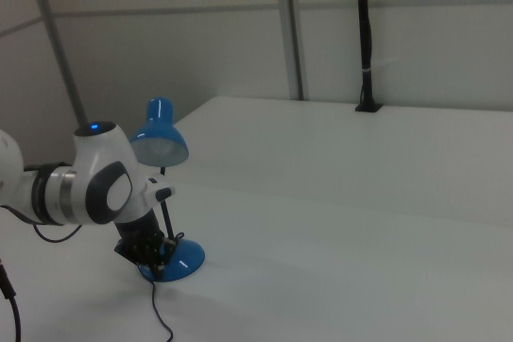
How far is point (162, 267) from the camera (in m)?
1.161
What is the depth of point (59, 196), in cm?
90.2
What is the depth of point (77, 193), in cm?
89.2
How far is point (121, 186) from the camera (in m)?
0.940
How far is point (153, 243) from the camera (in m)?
1.107
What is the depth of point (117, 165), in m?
0.946
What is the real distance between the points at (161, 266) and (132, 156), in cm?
26.0
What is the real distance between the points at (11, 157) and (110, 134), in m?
0.245
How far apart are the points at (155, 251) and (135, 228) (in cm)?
8.5
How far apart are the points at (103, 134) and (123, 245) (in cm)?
27.4
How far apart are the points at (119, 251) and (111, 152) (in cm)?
26.0
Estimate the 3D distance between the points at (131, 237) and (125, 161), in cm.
16.2
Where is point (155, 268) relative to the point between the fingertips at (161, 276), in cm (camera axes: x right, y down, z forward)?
-0.8, -1.7, -1.5
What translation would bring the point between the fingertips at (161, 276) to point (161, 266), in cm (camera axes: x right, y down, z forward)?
0.7, -2.2, -3.1
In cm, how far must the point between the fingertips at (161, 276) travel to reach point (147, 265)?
4.9
